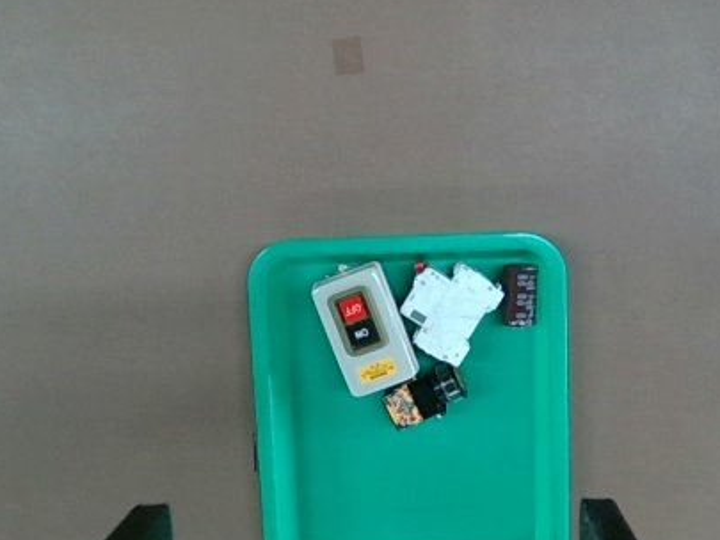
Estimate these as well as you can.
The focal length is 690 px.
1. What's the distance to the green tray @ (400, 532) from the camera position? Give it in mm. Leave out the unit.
628
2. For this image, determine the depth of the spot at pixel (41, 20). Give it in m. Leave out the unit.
0.591
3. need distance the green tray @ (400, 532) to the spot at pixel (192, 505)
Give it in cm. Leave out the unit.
19.0
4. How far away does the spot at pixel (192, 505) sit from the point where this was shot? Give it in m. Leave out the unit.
0.643
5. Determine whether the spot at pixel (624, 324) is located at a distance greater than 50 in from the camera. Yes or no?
no
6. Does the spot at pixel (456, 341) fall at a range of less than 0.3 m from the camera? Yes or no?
no
